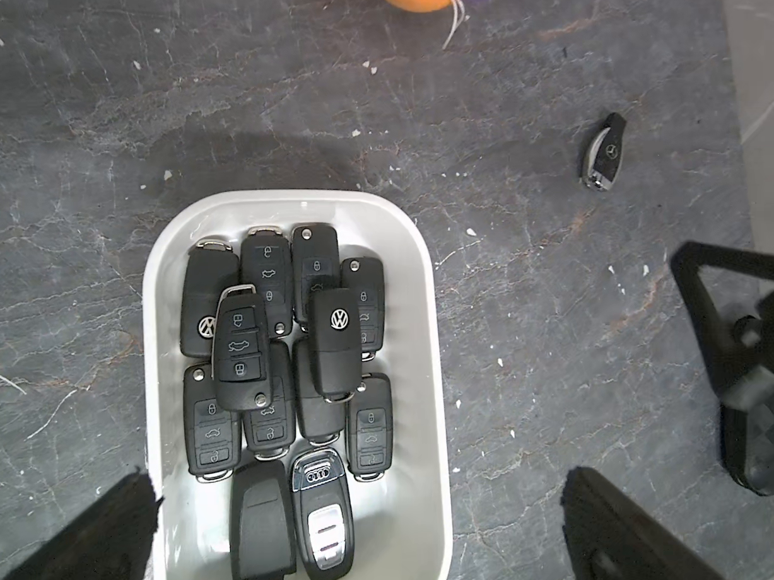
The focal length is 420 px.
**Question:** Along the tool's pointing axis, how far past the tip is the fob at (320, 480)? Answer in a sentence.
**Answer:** Along where the gripper points, the separation between its tips and the fob at (320, 480) is 0.127 m.

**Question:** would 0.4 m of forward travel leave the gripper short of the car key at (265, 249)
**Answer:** No

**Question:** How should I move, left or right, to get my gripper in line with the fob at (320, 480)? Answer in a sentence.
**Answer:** Relative to the gripper, the fob at (320, 480) is on the left.

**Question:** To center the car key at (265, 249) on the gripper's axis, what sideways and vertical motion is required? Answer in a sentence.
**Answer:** In the gripper's frame, pointing the fingers straight at the car key at (265, 249) calls for a shift of 0.061 m left and 0.031 m down.

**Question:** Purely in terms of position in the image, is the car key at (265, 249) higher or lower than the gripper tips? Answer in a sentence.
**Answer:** In the image, the car key at (265, 249) appears higher than the gripper tips.

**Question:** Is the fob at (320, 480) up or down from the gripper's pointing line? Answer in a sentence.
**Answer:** In the tool frame, the vertical direction toward the fob at (320, 480) is down.

